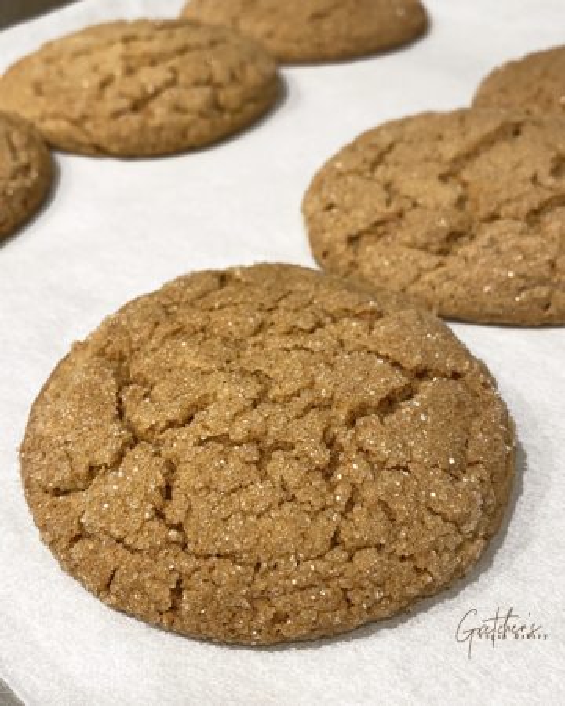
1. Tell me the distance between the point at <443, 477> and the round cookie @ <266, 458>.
3.2 centimetres
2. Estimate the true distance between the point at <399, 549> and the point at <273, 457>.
2.8 centimetres
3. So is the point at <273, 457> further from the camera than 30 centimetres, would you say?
no
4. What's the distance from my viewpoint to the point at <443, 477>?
23.1 centimetres
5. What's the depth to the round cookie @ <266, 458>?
23.1 centimetres
